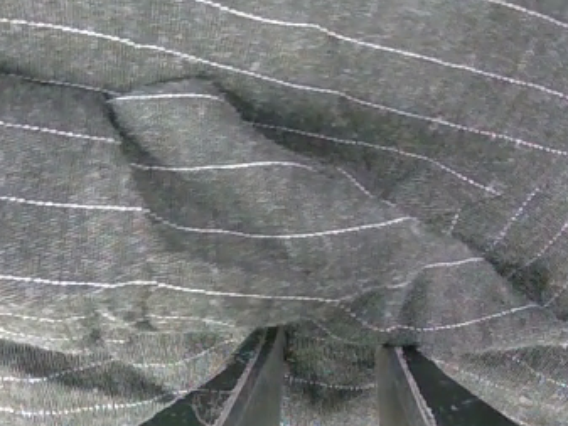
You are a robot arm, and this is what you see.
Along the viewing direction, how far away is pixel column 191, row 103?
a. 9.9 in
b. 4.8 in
b
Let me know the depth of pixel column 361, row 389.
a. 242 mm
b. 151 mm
b
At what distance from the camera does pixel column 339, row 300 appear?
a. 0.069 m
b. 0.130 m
b
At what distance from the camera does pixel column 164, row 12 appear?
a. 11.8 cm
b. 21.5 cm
a
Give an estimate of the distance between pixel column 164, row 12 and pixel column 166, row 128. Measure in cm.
2.0 cm
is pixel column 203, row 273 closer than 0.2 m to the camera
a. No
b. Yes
b
